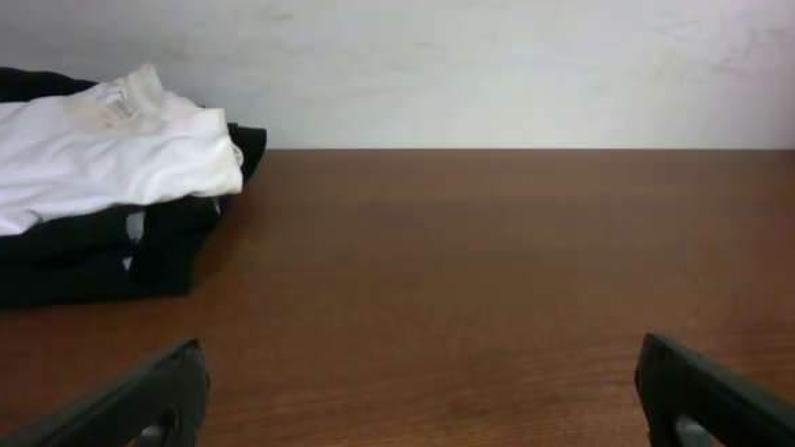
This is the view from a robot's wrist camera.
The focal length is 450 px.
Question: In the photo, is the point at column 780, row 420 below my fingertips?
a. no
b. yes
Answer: b.

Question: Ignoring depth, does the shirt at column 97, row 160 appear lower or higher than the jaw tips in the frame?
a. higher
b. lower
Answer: a.

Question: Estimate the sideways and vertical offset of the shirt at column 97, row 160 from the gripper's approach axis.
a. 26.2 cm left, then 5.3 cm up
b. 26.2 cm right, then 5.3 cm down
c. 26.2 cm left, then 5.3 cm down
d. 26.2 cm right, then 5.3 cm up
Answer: c.

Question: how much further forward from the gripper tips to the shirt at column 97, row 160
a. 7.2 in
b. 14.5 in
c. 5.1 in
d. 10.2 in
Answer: d.

